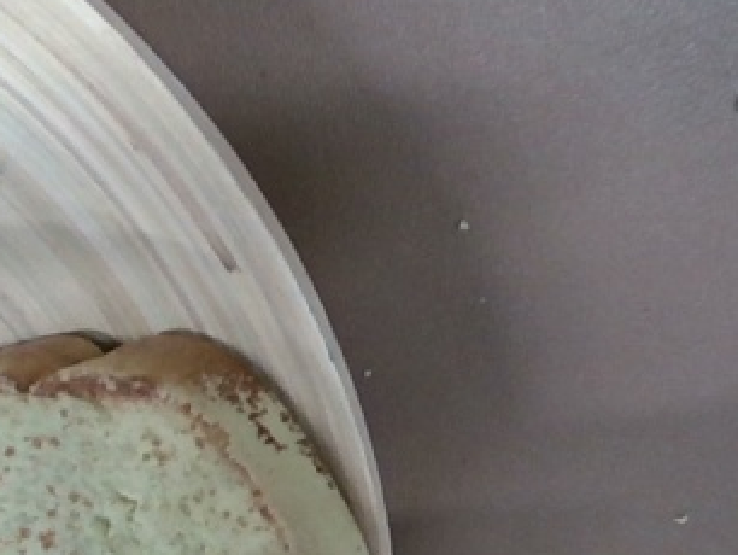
(1) Is pixel (220, 452) less than 330 mm out from the lens? Return JSON.
Solution: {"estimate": true}
(2) How far off is pixel (288, 95) from whoever took this picture in millimeters? Return JSON.
Solution: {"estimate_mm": 180}
(3) Give me the depth of pixel (669, 254). In millimeters, please. Return JSON.
Solution: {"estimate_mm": 182}
(4) What distance is pixel (350, 95) from the camera at in millimeters? Return JSON.
Solution: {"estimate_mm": 180}
